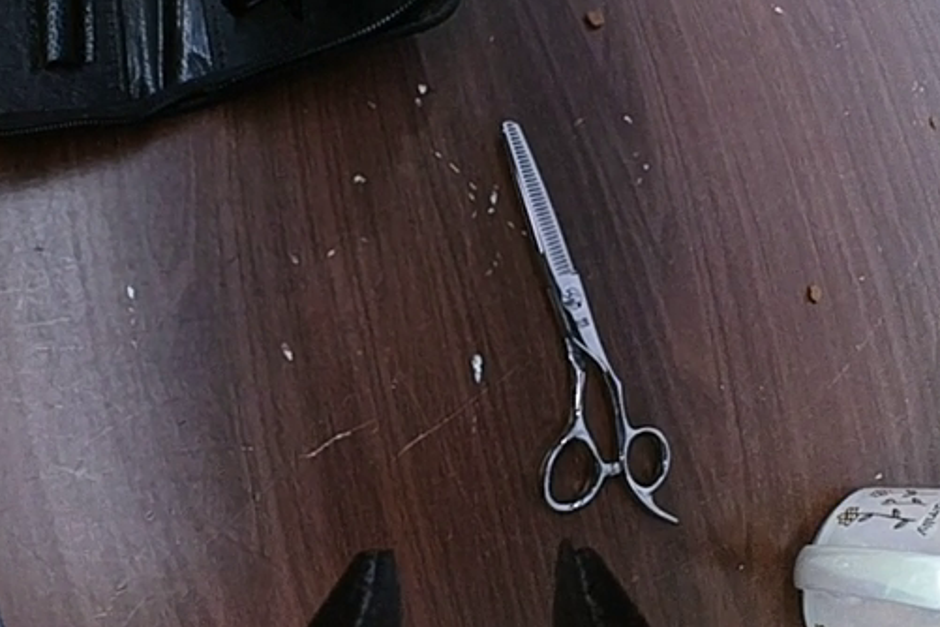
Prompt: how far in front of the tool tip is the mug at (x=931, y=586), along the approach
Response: 2.7 cm

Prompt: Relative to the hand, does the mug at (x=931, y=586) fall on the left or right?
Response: right

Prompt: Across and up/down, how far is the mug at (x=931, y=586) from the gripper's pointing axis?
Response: right by 14.9 cm, then down by 7.6 cm

